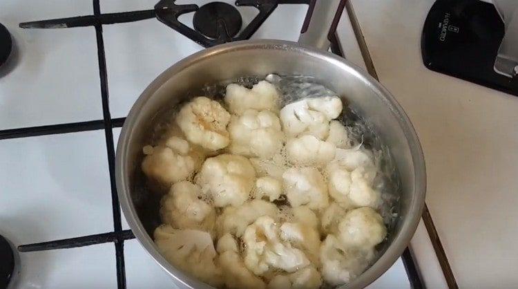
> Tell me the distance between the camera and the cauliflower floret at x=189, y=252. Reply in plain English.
It's 21.9 inches away.
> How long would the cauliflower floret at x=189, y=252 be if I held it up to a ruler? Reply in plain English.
Maybe 2.2 inches.
